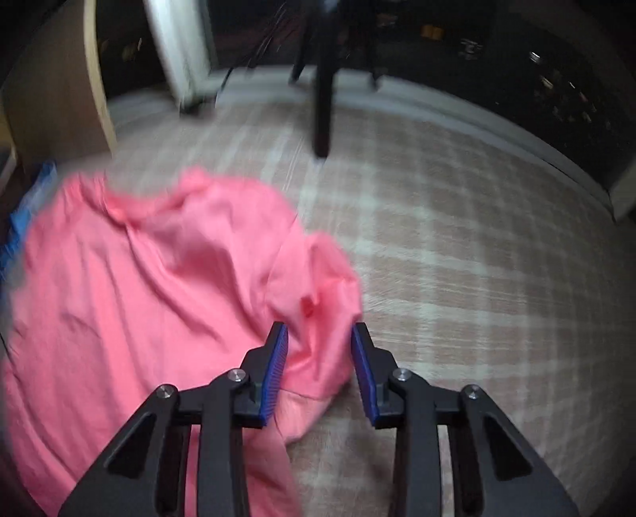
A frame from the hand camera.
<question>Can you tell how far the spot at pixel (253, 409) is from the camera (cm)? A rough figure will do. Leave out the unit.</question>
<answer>7</answer>
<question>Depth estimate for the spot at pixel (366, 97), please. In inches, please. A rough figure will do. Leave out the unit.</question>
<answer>12</answer>
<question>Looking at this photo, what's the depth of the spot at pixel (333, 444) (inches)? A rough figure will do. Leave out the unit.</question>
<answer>6</answer>
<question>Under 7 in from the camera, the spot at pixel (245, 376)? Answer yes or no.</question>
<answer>Yes.</answer>
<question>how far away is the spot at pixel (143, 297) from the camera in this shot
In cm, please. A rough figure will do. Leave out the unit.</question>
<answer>16</answer>
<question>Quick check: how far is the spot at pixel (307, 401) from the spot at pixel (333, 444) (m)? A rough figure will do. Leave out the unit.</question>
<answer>0.06</answer>
